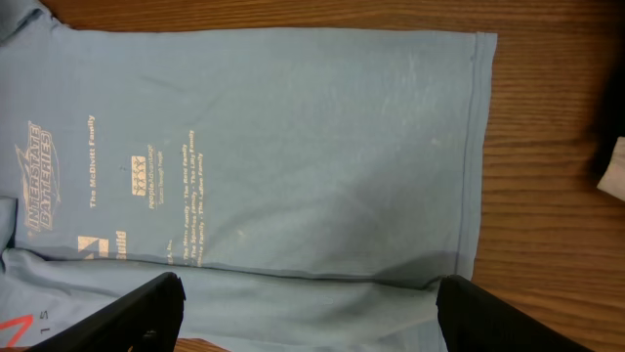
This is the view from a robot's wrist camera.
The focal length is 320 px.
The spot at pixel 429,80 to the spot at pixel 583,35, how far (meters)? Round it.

About 0.11 m, straight-line.

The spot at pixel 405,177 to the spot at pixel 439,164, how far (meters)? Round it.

About 0.03 m, straight-line.

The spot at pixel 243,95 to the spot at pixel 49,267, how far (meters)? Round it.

About 0.30 m, straight-line.

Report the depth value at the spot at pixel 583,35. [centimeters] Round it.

Somewhere near 24 cm.

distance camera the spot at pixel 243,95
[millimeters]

Approximately 303 mm.

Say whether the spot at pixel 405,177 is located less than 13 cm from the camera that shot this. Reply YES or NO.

NO

